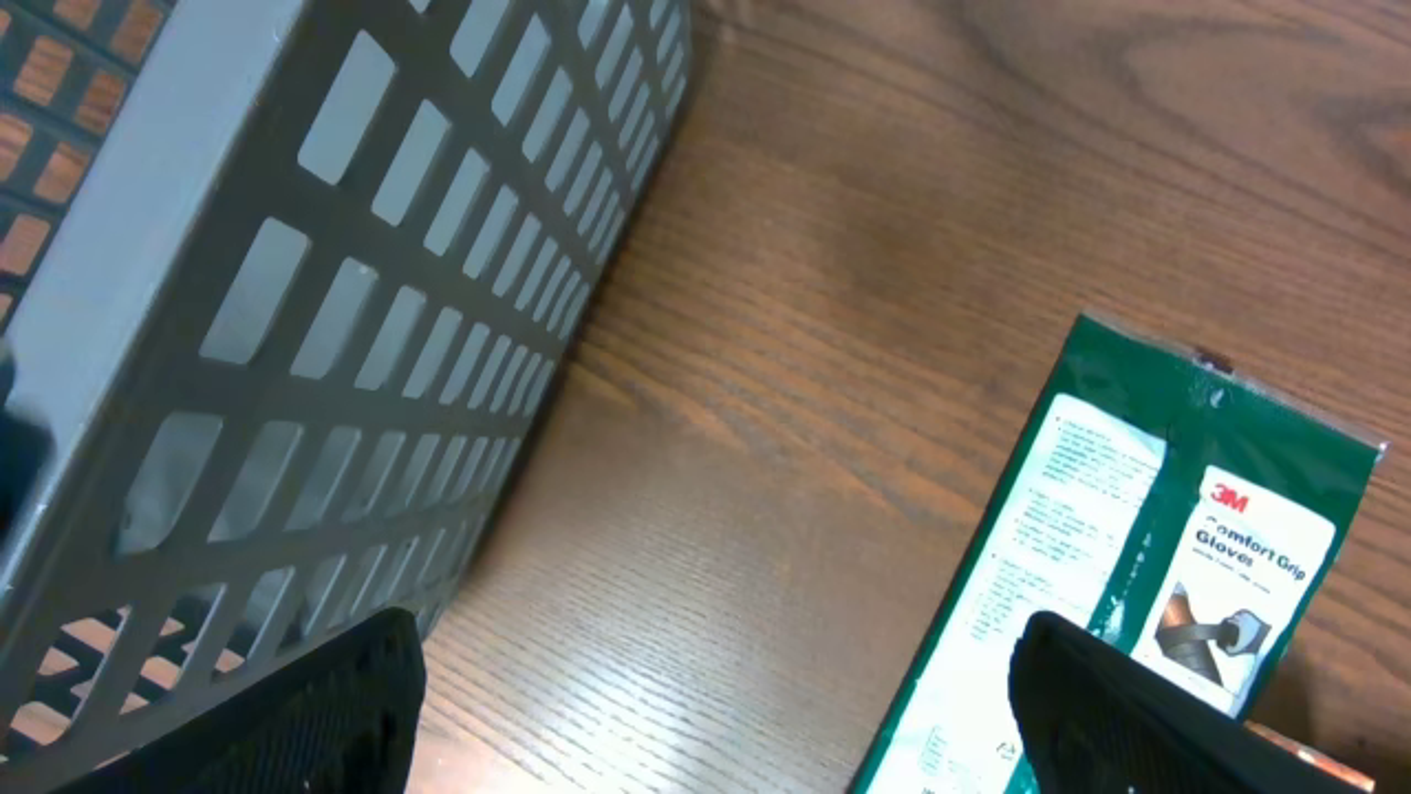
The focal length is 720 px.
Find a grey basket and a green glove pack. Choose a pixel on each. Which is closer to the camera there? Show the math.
Grey basket: pixel (311, 287), depth ≈ 13.3 cm
Green glove pack: pixel (1173, 508), depth ≈ 30.9 cm
Comparison: 13.3 < 30.9
Closer to the camera: grey basket
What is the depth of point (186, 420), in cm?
11.7
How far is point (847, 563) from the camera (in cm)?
33.3
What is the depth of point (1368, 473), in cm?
31.2
